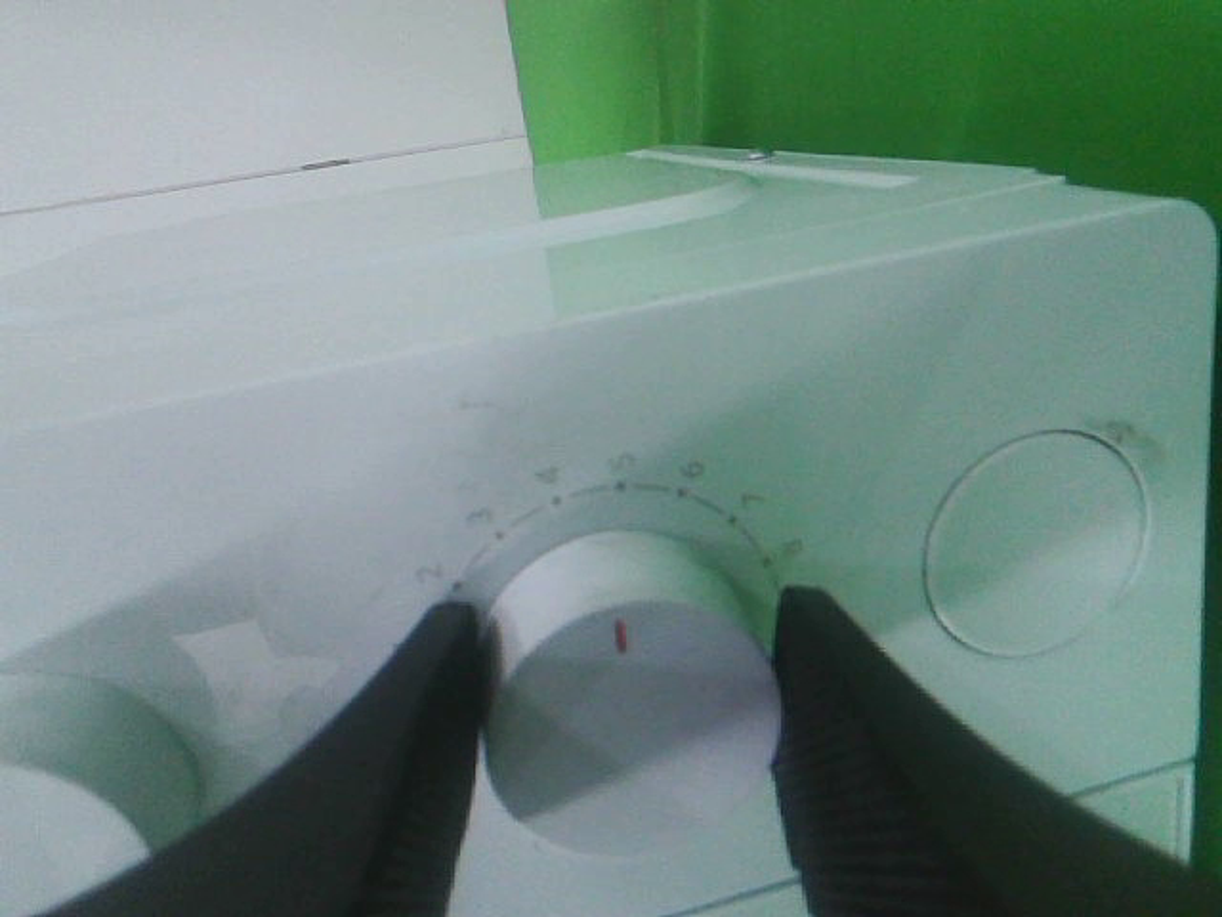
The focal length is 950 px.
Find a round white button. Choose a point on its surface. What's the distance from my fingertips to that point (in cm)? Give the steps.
Where the fingertips would meet: at (613, 671), depth ~ 12.0 cm
Round white button: at (1037, 539), depth ~ 13.5 cm
Ahead = object depth - fingertip depth = 13.5 - 12.0 = 1.5 cm
Right of the fingertips ~ 6.0 cm
Down from the fingertips ~ -1.5 cm
Straight-line distance = sqrt(ahead**2 + right**2 + down**2) = sqrt(1.5**2 + 6.0**2 + (-1.5)**2) = 6.4 cm
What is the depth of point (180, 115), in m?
0.713
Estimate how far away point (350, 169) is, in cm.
73.0
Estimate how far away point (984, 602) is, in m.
0.136
